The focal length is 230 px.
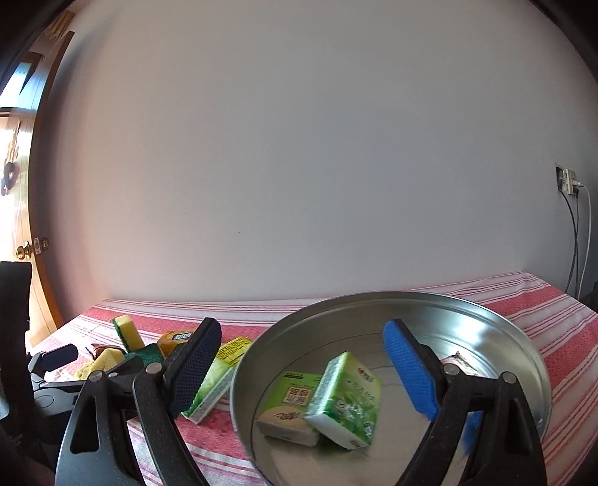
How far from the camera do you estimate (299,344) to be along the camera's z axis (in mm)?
253

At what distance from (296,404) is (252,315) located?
0.791ft

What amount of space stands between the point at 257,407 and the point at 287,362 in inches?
2.93

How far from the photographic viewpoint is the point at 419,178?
1.209 feet

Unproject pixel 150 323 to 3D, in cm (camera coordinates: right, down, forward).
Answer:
(-29.1, 12.8, 36.1)

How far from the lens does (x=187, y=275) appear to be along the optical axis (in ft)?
1.49

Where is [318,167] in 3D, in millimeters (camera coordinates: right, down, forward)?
(30, -157, 381)

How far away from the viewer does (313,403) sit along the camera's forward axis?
0.14 metres

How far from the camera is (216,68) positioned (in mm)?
328

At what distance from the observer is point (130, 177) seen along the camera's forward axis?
408 mm

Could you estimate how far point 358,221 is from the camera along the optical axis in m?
0.40

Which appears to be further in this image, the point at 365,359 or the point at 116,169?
the point at 116,169

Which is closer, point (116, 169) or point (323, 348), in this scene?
point (323, 348)

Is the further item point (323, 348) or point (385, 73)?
point (385, 73)

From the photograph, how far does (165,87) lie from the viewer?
0.34m

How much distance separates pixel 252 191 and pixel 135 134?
13.70 inches

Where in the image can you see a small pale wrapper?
[461, 362]

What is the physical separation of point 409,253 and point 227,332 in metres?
0.35
